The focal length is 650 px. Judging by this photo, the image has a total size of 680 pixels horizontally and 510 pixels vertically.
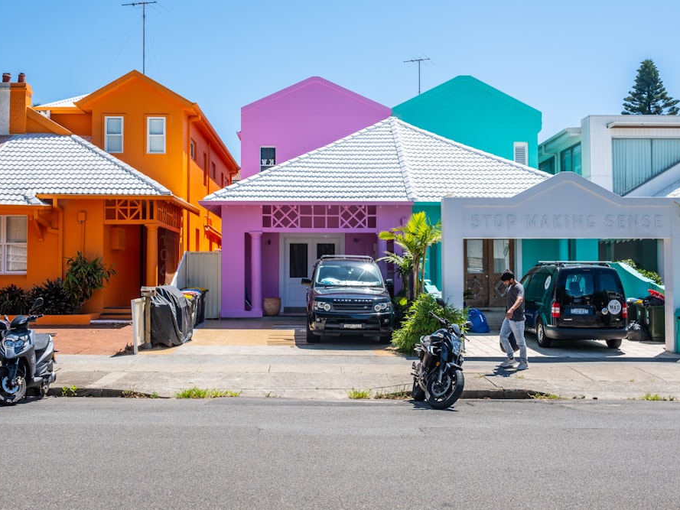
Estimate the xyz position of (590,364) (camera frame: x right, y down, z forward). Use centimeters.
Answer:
(477, 208, 1225)

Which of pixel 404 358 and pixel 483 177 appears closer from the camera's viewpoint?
pixel 404 358

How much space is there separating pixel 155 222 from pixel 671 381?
13.5 meters

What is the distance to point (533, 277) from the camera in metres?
15.2

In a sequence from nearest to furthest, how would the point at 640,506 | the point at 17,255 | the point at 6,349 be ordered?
the point at 640,506 → the point at 6,349 → the point at 17,255

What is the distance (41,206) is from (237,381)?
380 inches

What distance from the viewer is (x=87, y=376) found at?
10.5m

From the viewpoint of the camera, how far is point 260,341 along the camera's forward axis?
14852mm

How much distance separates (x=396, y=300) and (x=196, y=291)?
536 cm

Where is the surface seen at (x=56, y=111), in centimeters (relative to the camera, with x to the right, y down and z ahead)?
(-987, -500, 2267)

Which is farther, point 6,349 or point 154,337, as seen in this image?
point 154,337

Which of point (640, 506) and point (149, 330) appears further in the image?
point (149, 330)

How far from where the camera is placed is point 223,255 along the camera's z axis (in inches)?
746

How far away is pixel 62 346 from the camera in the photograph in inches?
542

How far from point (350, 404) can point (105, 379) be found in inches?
161

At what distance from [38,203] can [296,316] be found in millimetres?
7712

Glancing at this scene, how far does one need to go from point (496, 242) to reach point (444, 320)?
1140 cm

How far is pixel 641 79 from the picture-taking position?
48781 mm

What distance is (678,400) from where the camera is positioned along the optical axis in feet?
31.7

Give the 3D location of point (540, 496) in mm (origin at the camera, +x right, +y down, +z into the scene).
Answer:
(1526, 1840, 4915)

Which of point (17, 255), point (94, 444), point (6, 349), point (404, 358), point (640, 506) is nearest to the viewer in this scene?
point (640, 506)

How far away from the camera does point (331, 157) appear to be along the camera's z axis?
20.6 m

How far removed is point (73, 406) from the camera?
8.54 meters
